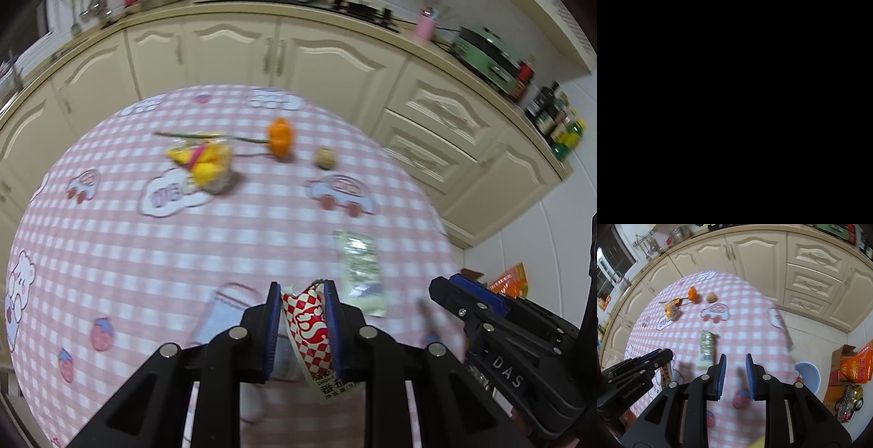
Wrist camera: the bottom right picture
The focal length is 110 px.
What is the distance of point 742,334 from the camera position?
0.566 ft

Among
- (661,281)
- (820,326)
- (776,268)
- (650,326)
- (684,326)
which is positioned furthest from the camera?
(661,281)

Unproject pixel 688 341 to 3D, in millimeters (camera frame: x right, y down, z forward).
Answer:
(-92, 12, 197)

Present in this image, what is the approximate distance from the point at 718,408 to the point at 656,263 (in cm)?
134.5

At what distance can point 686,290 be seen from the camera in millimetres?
283

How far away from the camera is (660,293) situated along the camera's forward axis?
34.9cm

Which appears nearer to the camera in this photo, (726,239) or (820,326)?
(726,239)

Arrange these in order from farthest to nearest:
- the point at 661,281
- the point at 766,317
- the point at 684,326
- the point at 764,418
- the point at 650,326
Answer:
the point at 661,281 > the point at 650,326 > the point at 684,326 > the point at 766,317 > the point at 764,418

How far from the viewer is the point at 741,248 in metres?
0.540

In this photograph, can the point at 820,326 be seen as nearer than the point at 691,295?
No

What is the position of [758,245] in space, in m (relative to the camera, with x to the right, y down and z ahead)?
(0.146, -0.548, 0.474)

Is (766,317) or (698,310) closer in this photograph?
(766,317)

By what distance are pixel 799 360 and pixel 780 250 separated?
2.642 feet

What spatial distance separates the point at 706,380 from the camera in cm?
7.5

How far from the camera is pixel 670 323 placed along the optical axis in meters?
0.237

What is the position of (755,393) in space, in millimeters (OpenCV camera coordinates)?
(14, 41, 67)

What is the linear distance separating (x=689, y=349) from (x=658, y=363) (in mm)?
80

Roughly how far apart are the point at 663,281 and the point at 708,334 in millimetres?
1218

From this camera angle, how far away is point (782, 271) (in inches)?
22.51

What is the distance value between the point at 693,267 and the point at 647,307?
2.646ft

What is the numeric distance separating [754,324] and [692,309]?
153mm

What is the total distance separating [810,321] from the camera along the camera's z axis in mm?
831

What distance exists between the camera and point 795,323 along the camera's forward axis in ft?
2.863
